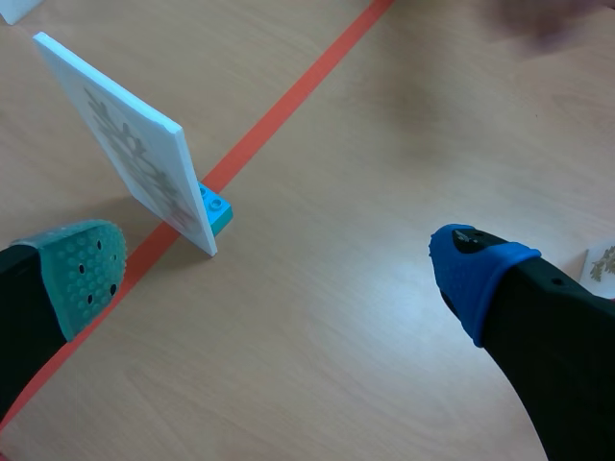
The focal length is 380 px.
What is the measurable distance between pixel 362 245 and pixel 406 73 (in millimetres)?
205

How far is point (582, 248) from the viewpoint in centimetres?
32.7

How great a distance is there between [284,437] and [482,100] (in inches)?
14.33

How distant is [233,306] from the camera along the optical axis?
0.934 ft

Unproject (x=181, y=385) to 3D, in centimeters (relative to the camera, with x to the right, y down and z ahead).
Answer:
(-9.2, 10.9, 26.0)

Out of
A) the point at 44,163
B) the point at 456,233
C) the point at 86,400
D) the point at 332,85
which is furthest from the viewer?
the point at 332,85

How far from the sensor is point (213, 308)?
283 millimetres

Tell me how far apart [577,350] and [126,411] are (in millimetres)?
273

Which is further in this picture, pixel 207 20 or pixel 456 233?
pixel 207 20

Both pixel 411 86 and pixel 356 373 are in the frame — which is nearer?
pixel 356 373

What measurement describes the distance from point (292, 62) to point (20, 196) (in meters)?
0.28

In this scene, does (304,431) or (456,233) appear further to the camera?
(304,431)

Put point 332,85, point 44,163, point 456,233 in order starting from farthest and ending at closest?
point 332,85
point 44,163
point 456,233

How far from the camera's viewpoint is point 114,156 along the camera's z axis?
0.826ft

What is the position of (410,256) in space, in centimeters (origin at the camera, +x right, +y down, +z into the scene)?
(8.1, 2.3, 31.2)

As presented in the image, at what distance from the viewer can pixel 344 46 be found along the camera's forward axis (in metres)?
0.41

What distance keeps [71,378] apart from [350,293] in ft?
0.68

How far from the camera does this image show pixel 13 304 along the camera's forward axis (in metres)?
0.08

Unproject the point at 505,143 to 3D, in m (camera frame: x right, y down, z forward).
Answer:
(0.190, -0.084, 0.367)

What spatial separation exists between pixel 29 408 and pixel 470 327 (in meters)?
0.29

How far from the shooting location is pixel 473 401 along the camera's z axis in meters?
0.27

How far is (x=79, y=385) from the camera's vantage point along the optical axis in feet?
0.83

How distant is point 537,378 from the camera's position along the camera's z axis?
76 mm
